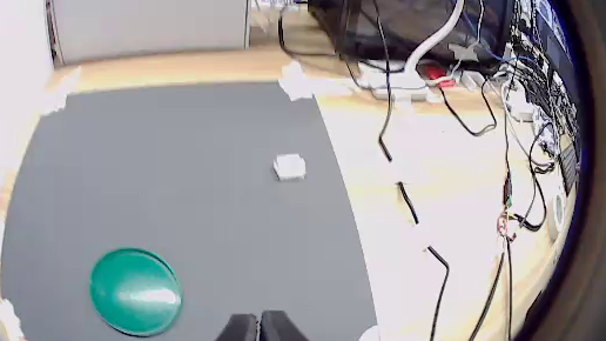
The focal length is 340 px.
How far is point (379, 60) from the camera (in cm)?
49.7
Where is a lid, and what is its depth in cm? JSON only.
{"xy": [135, 289], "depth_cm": 22.8}
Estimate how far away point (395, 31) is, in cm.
46.7
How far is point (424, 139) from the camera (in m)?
0.379
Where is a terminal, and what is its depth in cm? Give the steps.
Pixel: (289, 165)
Endpoints: (272, 168), (304, 165)
Size in pixels = sqrt((304 - 272)^2 + (168 - 165)^2) = 32 px
Real size: about 3.1 cm
Distance from the camera = focal length * real size / size in pixels = 340 * 3.1 / 32 = 32.9 cm
